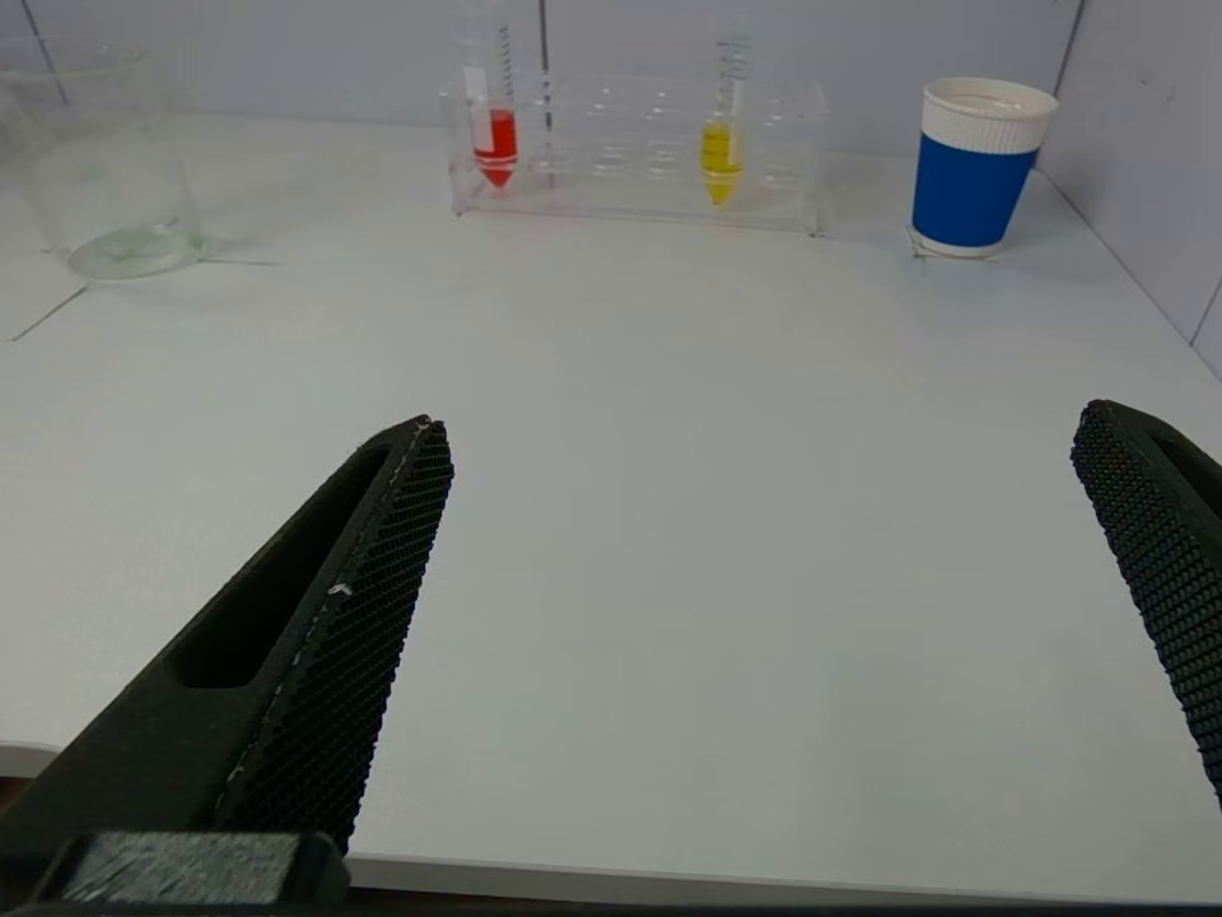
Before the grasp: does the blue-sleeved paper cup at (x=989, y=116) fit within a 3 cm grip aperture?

no

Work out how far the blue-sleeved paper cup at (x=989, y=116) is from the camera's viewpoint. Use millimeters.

456

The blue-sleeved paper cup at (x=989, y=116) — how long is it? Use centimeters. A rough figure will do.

11

